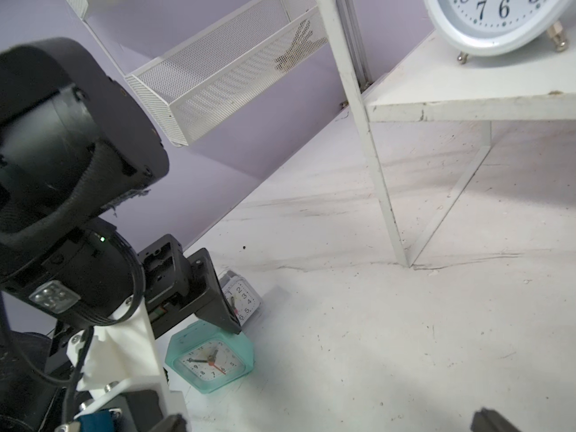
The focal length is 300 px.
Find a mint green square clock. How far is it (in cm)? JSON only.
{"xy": [210, 356], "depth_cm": 28.1}
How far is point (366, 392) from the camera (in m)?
0.247
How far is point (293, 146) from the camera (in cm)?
71.0
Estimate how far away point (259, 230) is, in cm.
47.5
